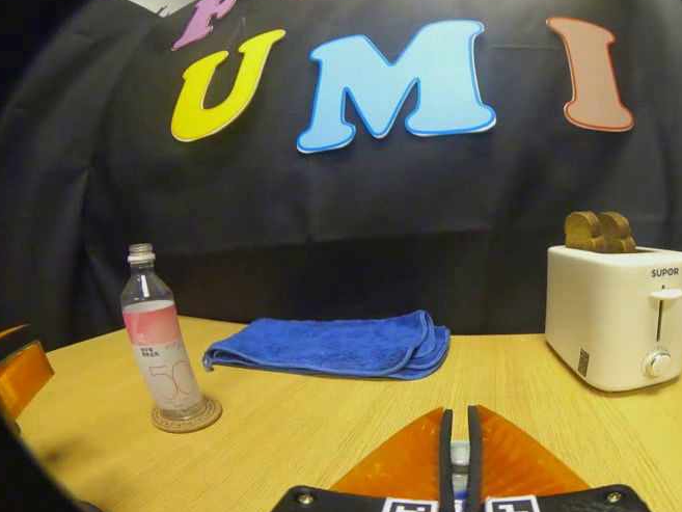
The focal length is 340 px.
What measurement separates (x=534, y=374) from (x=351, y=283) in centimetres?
34.1

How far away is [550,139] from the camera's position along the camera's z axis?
43.5 cm

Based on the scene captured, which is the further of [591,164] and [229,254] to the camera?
[229,254]

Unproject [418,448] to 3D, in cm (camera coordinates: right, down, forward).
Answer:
(2.2, 7.7, 9.7)

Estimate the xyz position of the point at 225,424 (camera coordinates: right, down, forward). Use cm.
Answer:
(-14.1, 19.3, 30.0)

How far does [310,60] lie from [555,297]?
26.71 inches

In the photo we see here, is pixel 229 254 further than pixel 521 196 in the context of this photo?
Yes

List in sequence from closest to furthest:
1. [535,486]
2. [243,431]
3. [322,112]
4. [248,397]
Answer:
[535,486] → [243,431] → [248,397] → [322,112]

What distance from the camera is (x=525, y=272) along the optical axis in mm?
463

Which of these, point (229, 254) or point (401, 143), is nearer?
point (401, 143)

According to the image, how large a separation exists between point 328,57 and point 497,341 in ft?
2.26

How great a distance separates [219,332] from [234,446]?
41.1cm

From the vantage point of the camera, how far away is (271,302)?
645 mm

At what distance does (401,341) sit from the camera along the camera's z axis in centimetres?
43.6

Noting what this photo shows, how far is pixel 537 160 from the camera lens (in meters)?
0.45

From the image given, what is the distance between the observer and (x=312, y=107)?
1.887 ft

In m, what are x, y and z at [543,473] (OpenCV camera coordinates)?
(0.054, 0.076, 0.066)

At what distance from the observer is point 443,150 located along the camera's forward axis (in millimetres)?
495

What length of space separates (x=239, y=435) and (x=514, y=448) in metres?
0.28

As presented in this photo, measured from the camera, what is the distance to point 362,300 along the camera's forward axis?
570 mm

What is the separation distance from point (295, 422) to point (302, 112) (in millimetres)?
566

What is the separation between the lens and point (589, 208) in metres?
0.42

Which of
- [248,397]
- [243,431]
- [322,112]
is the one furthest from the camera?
[322,112]
